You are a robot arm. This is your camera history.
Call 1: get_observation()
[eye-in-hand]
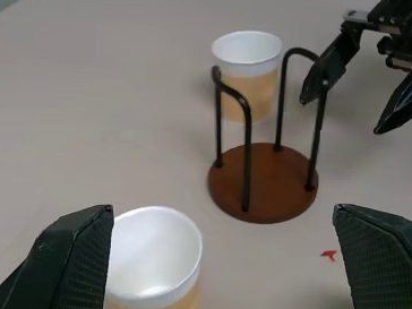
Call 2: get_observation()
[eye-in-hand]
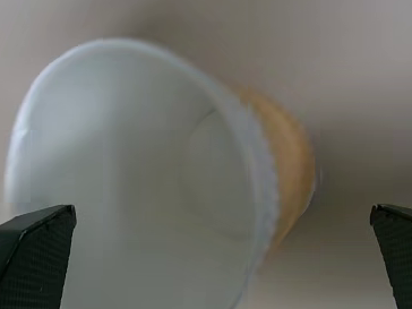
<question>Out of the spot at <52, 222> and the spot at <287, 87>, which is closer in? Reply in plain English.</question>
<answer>It looks like the spot at <52, 222> is nearer.</answer>
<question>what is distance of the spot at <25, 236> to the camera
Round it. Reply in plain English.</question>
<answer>Roughly 3 in from the viewpoint.</answer>
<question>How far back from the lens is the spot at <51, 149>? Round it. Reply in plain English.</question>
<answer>4 in or so.</answer>
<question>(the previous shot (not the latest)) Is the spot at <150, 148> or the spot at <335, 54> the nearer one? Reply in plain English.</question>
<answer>That's the spot at <335, 54>.</answer>
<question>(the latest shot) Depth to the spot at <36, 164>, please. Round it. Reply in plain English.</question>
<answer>The spot at <36, 164> sits about 4 in away.</answer>
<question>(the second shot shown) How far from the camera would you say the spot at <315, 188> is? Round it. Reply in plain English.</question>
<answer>6 in from the camera.</answer>
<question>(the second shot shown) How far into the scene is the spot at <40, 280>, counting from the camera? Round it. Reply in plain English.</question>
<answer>The depth is 3 in.</answer>
